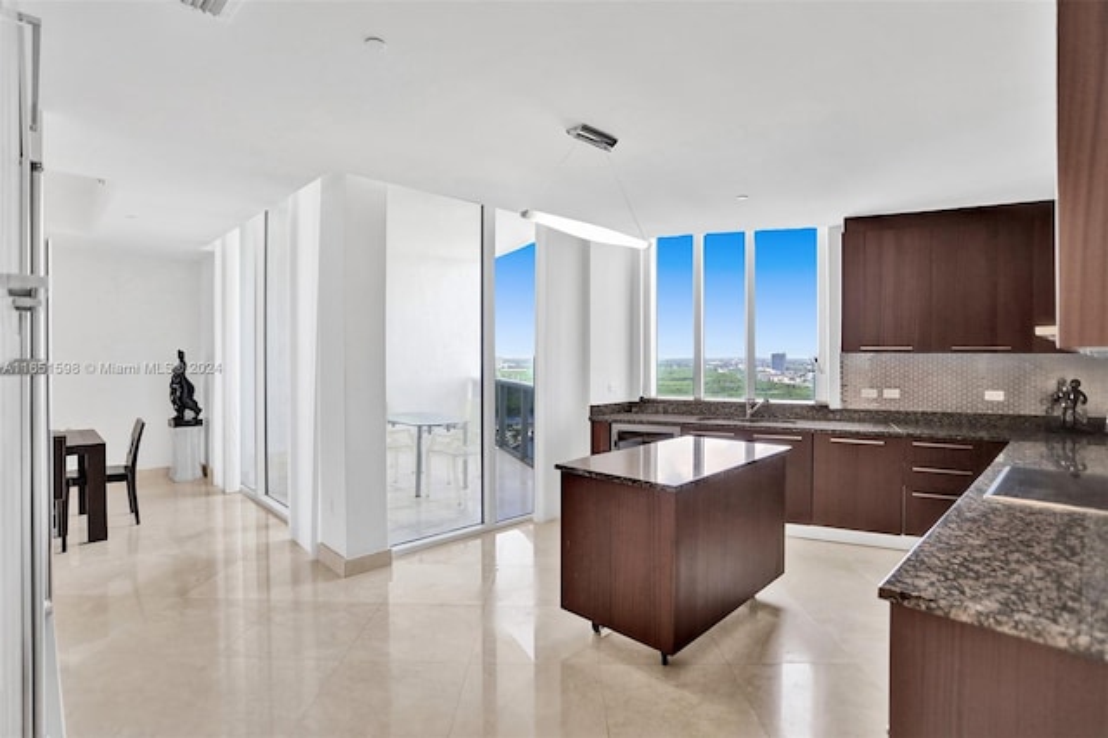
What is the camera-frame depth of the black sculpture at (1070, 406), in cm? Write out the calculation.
Edge pixels: (1069, 379), (1069, 428)
Physical size parallel to the image plane: about 36.3 cm
Apparent size = 428 - 379 = 49 px
Focal length: about 580 px
Distance from the camera = focal length * physical size / apparent size = 580 * 36.3 / 49 = 429.7 cm
